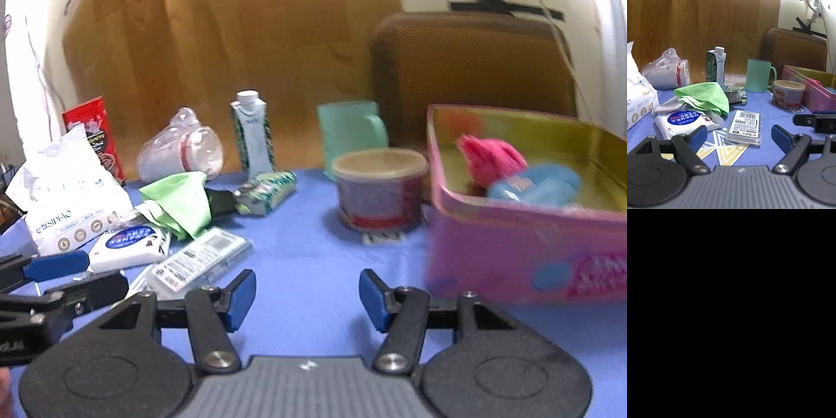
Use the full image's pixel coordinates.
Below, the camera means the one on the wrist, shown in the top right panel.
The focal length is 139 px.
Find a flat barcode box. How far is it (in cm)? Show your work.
Position in the image: (744, 127)
Opposite edges: (729, 124), (760, 130)
Span in pixels = √((760 − 729)² + (130 − 124)²) = 32 px
Real span ≈ 5.2 cm
Distance from the camera = focal length × real span ÷ span in pixels = 139 × 5.2 ÷ 32 = 22.6 cm
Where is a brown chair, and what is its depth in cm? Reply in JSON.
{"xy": [795, 47], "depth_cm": 51.4}
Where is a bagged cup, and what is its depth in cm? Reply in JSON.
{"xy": [667, 73], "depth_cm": 35.5}
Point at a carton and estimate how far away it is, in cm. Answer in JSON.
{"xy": [717, 66], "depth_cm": 39.0}
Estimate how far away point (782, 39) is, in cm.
49.0
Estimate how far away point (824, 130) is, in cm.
15.5
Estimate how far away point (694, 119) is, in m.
0.22
